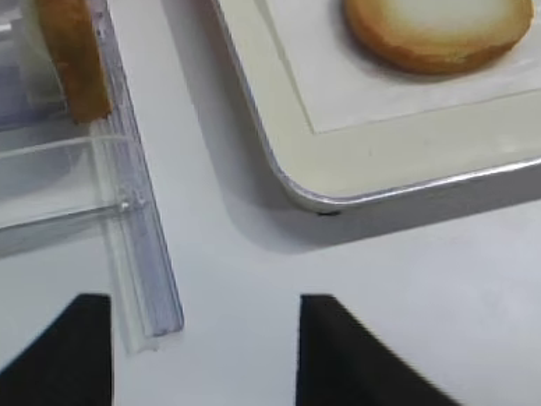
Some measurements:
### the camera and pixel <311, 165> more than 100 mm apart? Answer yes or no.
Yes.

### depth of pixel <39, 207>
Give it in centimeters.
30.7

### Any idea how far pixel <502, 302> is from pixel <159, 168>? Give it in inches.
6.5

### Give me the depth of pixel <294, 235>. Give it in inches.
12.5

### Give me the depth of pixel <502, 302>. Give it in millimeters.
314

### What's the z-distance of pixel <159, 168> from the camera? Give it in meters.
0.324

